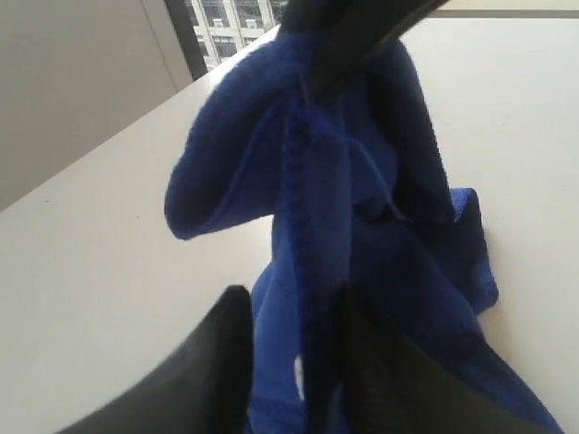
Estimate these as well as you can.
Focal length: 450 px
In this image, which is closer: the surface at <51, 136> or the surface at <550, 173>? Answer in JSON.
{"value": "surface at <550, 173>"}
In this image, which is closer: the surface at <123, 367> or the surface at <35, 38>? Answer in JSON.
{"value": "surface at <123, 367>"}
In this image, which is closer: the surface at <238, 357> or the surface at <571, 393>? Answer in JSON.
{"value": "surface at <238, 357>"}
